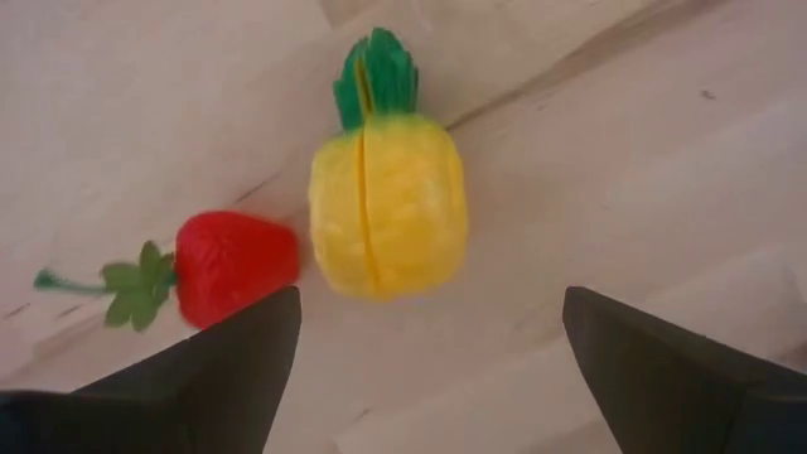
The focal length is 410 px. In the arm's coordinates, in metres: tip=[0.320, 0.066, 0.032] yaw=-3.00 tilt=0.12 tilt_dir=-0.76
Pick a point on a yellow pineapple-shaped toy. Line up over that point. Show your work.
Yellow pineapple-shaped toy: at (387, 201)
Spot straight below the gripper: (438, 288)
Error right in the image ≈ -0.013 m
Error up in the image ≈ 0.026 m
Image right, in the arm's axes = (cos(yaw), sin(yaw)) = (cos(-3.00), sin(-3.00)) = (-0.990, -0.141)
Image up, in the arm's axes = (-sin(yaw), cos(yaw)) = (0.141, -0.990)
Move = error right × image right + error up × image up = -0.013 × (-0.990, -0.141) + 0.026 × (0.141, -0.990) = (0.017, -0.024) m
Goal = tip + move = (0.320, 0.066) + (0.017, -0.024) = (0.337, 0.042) m
Length of the move = √(0.017² + (-0.024)²) = 0.029 m
Already lined up (within 0.02 m)? 0.029 ≥ 0.02, so no
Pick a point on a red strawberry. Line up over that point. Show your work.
Red strawberry: at (233, 267)
Spot straight below the gripper: (438, 288)
Error right in the image ≈ -0.064 m
Error up in the image ≈ 0.001 m
Image right, in the arm's axes = (cos(yaw), sin(yaw)) = (cos(-3.00), sin(-3.00)) = (-0.990, -0.141)
Image up, in the arm's axes = (-sin(yaw), cos(yaw)) = (0.141, -0.990)
Move = error right × image right + error up × image up = -0.064 × (-0.990, -0.141) + 0.001 × (0.141, -0.990) = (0.064, 0.008) m
Goal = tip + move = (0.320, 0.066) + (0.064, 0.008) = (0.384, 0.074) m
Length of the move = √(0.064² + 0.008²) = 0.064 m
Already lined up (within 0.02 m)? 0.064 ≥ 0.02, so no
